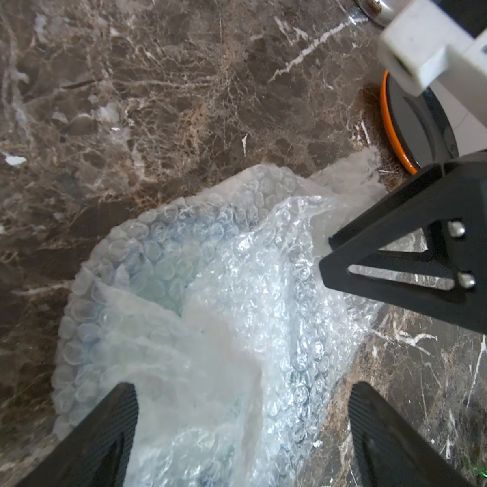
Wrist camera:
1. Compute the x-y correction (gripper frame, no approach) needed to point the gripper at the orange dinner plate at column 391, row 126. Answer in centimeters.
right: 16.4 centimeters / up: 6.0 centimeters
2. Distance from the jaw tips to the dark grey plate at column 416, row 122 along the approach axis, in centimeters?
31.0 centimeters
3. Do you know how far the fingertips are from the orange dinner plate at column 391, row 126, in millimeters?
312 millimeters
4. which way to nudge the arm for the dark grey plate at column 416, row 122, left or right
right
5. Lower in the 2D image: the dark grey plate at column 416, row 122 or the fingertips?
the fingertips
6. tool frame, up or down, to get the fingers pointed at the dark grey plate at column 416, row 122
up
